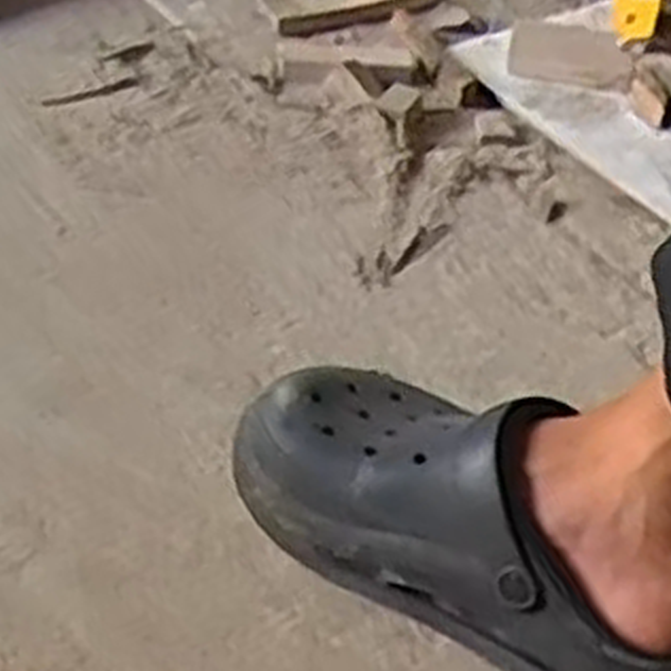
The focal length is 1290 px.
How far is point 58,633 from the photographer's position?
0.631 m

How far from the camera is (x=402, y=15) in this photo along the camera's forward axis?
1098 mm

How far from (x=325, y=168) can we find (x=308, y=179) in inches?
0.69

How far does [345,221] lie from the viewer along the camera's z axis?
0.894 m

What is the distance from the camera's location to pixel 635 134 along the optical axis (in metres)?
0.979

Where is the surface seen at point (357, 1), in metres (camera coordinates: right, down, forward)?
(0.020, -0.278, 1.117)

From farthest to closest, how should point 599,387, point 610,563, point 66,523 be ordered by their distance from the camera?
1. point 599,387
2. point 66,523
3. point 610,563

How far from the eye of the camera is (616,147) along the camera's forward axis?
3.194ft

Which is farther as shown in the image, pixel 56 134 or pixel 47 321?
pixel 56 134

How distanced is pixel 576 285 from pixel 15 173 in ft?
1.278

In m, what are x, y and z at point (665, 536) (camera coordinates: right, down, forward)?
(0.146, 0.088, 0.560)

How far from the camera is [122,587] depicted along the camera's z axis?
0.654m

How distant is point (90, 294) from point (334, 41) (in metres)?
0.343

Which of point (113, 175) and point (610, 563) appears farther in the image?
point (113, 175)

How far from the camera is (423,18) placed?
1113 mm

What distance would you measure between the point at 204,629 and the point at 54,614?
7.5cm

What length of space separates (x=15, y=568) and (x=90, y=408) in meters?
0.122

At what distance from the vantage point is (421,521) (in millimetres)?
606

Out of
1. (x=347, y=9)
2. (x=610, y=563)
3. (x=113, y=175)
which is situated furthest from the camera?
(x=347, y=9)

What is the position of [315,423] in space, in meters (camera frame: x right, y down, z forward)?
(-0.010, 0.044, 0.643)

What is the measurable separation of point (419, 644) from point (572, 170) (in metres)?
0.439

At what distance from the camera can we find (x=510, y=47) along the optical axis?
105.1 centimetres
